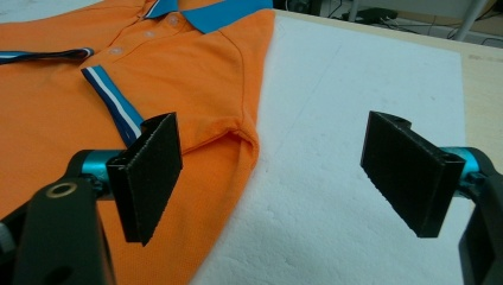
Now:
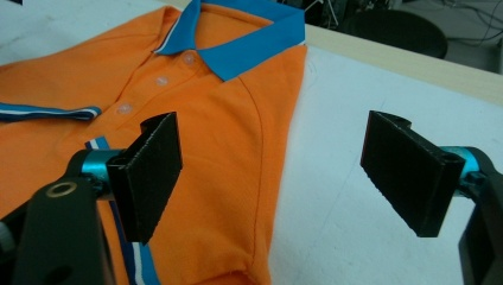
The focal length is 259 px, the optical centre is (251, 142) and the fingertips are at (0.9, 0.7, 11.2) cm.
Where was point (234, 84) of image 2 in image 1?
[214, 35]
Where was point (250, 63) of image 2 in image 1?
[228, 20]
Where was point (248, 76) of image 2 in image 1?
[227, 29]
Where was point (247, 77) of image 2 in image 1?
[226, 30]
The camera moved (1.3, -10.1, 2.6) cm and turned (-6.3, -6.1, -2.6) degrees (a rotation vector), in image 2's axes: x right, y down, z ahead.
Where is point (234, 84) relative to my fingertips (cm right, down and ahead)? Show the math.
Match in image 1: (214, 35)
Lens distortion: small
With the camera's turn undone = (214, 35) rotated by (6.3, 6.1, 2.6) degrees = (246, 0)
Disparity in y = 0 − 84 = -84 px
Pixels from centre = 0 − 142 = -142 px
Depth = (focal length × move down − pixels from centre × move ahead) ÷ disparity = (259 × (-10.1) − (-142) × 2.6) ÷ (-84) = (-2615.9 − (-369.2)) ÷ (-84) = -2246.7 ÷ (-84) = 26.7 cm
Right of the camera = (x − centre x) × depth ÷ focal length = (234 − 251) × 26.7 ÷ 259 = -1.8 cm
Down from the camera = (y − centre y) × depth ÷ focal length = (84 − 142) × 26.7 ÷ 259 = -6.0 cm
Offset = (right, down, depth) − fingertips = (-1.8, -6.0, 26.7) − (0.9, 0.7, 11.2) = (-2.7, -6.7, 15.5) cm
Between the fingers? no
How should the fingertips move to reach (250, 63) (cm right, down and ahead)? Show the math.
Match in image 1: (228, 20)
Lens distortion: small
With the camera's turn undone = (228, 20) rotated by (6.3, 6.1, 2.6) degrees = (262, -17)
Disparity in y = -17 − 63 = -80 px
Pixels from centre = -17 − 142 = -159 px
Depth = (focal length × move down − pixels from centre × move ahead) ÷ disparity = (259 × (-10.1) − (-159) × 2.6) ÷ (-80) = (-2615.9 − (-413.4)) ÷ (-80) = -2202.5 ÷ (-80) = 27.5 cm
Right of the camera = (x − centre x) × depth ÷ focal length = (250 − 251) × 27.5 ÷ 259 = -0.1 cm
Down from the camera = (y − centre y) × depth ÷ focal length = (63 − 142) × 27.5 ÷ 259 = -8.4 cm
Offset = (right, down, depth) − fingertips = (-0.1, -8.4, 27.5) − (0.9, 0.7, 11.2) = (-1.0, -9.1, 16.3) cm
Between the fingers? no
